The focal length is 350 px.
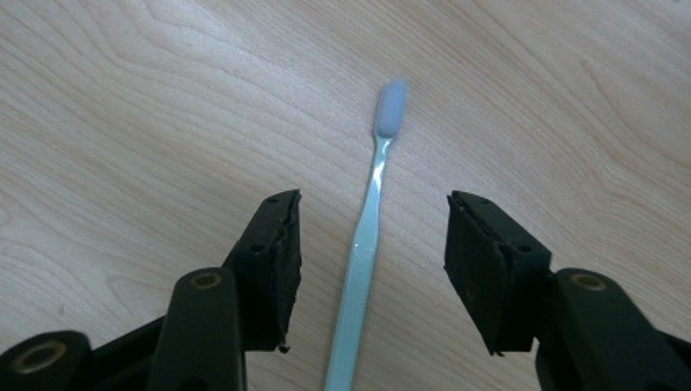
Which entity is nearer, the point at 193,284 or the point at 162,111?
the point at 193,284

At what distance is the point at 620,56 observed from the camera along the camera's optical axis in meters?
0.18

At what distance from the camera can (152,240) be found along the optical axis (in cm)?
16.9

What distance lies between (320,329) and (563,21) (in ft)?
0.66

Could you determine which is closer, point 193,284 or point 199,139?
point 193,284

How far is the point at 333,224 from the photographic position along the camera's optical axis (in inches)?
6.85

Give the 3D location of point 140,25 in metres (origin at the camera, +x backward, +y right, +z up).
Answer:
(-0.167, -0.097, 0.082)

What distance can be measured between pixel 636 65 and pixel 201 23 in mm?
223

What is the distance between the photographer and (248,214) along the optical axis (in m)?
0.17

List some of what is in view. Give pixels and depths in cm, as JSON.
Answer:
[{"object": "toothbrush", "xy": [369, 237], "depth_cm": 17.2}, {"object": "tabletop", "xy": [123, 98], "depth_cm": 16.7}]

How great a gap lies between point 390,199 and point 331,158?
0.116 feet

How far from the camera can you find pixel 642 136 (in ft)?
0.60

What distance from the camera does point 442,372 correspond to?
0.585 feet

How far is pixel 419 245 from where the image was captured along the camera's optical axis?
0.18 metres

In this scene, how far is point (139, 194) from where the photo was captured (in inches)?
6.62

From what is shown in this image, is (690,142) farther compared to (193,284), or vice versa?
(690,142)

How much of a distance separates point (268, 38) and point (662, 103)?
0.678ft

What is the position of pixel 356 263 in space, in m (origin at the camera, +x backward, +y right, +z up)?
(-0.172, 0.006, -0.032)
